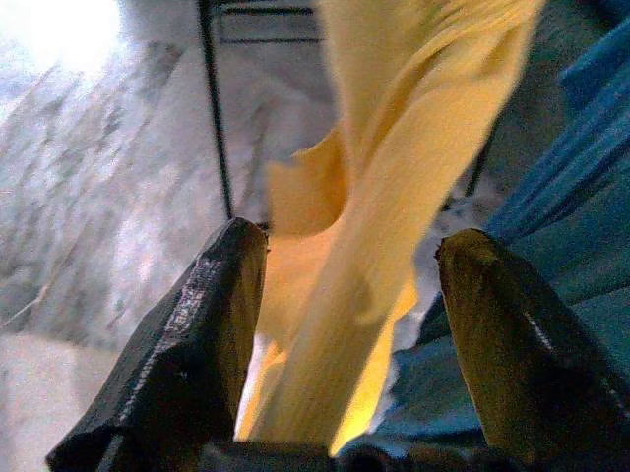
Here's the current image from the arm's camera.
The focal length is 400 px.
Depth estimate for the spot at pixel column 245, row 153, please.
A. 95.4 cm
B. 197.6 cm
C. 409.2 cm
A
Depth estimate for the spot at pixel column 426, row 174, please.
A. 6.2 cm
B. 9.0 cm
B
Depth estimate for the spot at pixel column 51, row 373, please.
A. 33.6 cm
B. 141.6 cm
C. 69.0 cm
C
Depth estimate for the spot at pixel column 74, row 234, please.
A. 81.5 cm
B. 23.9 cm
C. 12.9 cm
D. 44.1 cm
A
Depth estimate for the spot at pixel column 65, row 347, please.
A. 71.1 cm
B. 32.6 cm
A
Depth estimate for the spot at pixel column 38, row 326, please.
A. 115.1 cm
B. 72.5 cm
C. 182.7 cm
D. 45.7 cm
B
